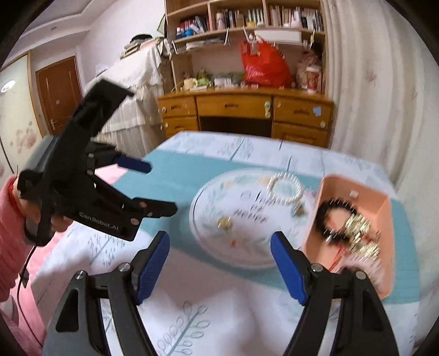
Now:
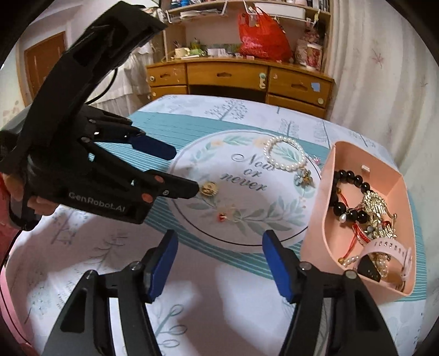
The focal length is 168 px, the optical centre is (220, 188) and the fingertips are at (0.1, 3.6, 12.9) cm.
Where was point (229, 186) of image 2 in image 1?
[239, 219]
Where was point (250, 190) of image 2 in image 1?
[255, 222]
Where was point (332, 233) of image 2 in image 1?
[319, 251]
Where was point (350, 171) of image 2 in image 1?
[339, 198]
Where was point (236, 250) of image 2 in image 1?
[245, 268]
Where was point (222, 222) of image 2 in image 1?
[234, 248]
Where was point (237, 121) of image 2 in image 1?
[245, 160]
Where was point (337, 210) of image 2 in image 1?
[325, 233]
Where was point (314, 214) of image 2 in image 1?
[304, 238]
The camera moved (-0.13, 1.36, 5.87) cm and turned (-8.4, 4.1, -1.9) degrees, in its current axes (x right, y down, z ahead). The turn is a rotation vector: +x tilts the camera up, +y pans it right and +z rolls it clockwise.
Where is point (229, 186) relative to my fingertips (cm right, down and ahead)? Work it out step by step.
In image 1: (239, 219)
Lens distortion: small
With the camera's turn undone = (239, 219) rotated by (8.4, -4.1, 1.9) degrees = (226, 194)
Shift in y = 194 - 186 = 8 px, too small to triangulate
Depth ≈ 19.2 cm
Right of the camera = (x - centre x) * depth / focal length = (229 - 220) * 19.2 / 168 = 1.0 cm
Down from the camera = (y - centre y) * depth / focal length = (186 - 188) * 19.2 / 168 = -0.2 cm
From the fingertips = (right, down, depth) - fingertips = (1.0, -0.2, 19.2) - (0.1, 3.6, 12.9) = (0.9, -3.8, 6.3) cm
Would closing now pinch that exact spot? no
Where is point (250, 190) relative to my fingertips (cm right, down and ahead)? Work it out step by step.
In image 1: (255, 222)
Lens distortion: small
With the camera's turn undone = (255, 222) rotated by (8.4, -4.1, 1.9) degrees = (241, 198)
Shift in x = 241 - 250 = -9 px, too small to triangulate
Depth ≈ 18.7 cm
Right of the camera = (x - centre x) * depth / focal length = (250 - 220) * 18.7 / 168 = 3.3 cm
Down from the camera = (y - centre y) * depth / focal length = (190 - 188) * 18.7 / 168 = 0.2 cm
From the fingertips = (right, down, depth) - fingertips = (3.3, 0.2, 18.7) - (0.1, 3.6, 12.9) = (3.2, -3.4, 5.8) cm
Would closing now pinch that exact spot? no
